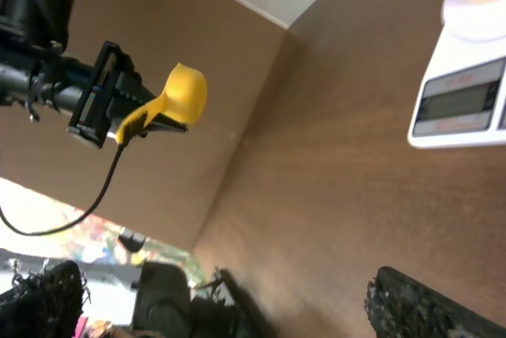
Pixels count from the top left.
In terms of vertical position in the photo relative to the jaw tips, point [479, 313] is further down.
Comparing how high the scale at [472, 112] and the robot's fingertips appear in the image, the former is higher.
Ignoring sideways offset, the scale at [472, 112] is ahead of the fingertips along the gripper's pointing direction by 15.6 centimeters.
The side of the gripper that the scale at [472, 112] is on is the right.
